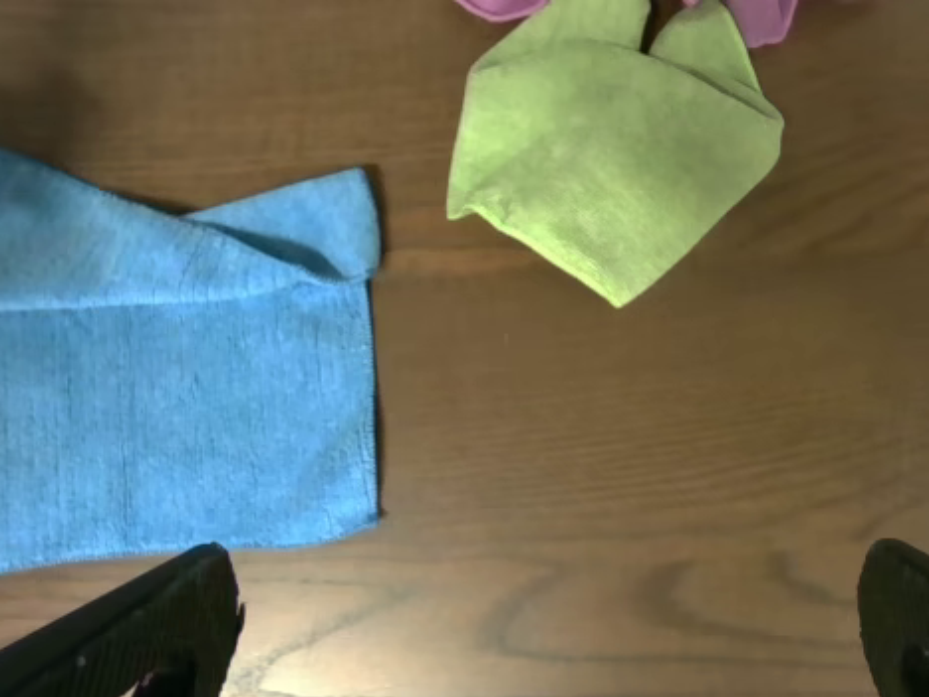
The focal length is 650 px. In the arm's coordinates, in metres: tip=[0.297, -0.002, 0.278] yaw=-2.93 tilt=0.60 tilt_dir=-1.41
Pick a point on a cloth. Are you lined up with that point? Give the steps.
Cloth: at (143, 384)
Where the gripper would land, going straight down: (521, 495)
Gap right in the image ≈ -0.225 m
Gap up in the image ≈ 0.063 m
Image right, in the arm's axes = (cos(yaw), sin(yaw)) = (cos(-2.93), sin(-2.93)) = (-0.978, -0.210)
Image up, in the arm's axes = (-sin(yaw), cos(yaw)) = (0.210, -0.978)
Move = gap right * image right + gap up * image up = -0.225 * (-0.978, -0.210) + 0.063 * (0.210, -0.978) = (0.233, -0.014) m
New position = tip + move = (0.297, -0.002) + (0.233, -0.014) = (0.530, -0.016) m
Distance to move = sqrt(0.233^2 + (-0.014)^2) = 0.233 m
Lined up (within 0.02 m)? 0.233 >= 0.02, so no
